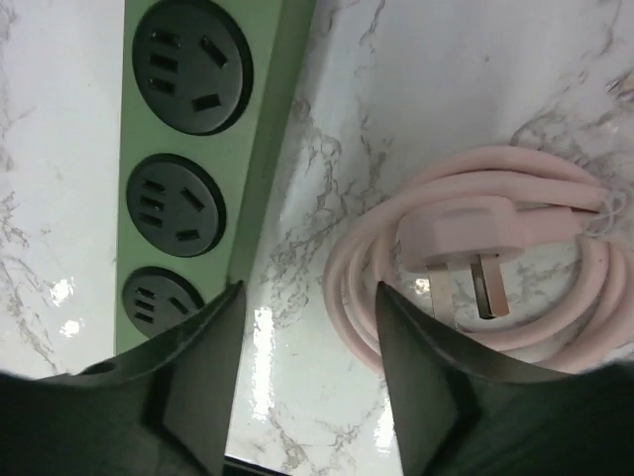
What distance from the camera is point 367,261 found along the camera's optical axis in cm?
15.0

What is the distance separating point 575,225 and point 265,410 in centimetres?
17.0

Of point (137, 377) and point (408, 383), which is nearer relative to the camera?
point (137, 377)

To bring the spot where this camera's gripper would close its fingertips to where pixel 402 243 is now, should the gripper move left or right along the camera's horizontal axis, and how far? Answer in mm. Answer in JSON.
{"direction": "right", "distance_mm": 30}

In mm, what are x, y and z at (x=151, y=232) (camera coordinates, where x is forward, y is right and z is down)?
(135, -57, -2)

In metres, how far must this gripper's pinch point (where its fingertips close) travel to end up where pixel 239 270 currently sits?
0.029

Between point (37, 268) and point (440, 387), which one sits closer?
point (440, 387)

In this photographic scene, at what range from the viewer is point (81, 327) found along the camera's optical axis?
0.703 ft

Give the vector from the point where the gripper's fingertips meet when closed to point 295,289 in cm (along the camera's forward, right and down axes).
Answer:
(2.0, -0.7, 0.1)

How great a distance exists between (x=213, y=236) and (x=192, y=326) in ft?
0.117

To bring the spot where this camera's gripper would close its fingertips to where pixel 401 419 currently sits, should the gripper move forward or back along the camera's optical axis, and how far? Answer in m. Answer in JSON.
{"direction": "back", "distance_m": 0.040}

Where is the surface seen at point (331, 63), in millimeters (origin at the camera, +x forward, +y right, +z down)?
(127, 5, -58)

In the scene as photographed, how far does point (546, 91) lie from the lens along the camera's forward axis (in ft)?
0.382

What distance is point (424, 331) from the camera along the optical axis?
0.314 feet

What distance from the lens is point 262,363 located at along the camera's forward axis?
0.194 meters

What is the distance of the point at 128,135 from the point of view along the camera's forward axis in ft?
0.404

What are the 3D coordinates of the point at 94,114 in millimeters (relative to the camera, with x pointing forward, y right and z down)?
(155, -89, -50)

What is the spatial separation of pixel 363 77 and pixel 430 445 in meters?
0.107

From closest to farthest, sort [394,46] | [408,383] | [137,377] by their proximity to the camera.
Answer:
[137,377], [408,383], [394,46]

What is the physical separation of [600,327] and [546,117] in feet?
0.271

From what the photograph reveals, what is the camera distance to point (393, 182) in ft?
0.457

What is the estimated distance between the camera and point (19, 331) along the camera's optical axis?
229 millimetres

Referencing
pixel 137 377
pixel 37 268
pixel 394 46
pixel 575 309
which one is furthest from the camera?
pixel 37 268

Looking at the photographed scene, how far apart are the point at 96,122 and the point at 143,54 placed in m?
0.063

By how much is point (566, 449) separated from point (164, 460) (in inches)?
2.56

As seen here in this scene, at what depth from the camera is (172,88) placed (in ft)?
0.365

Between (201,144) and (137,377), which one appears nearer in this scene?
(137,377)
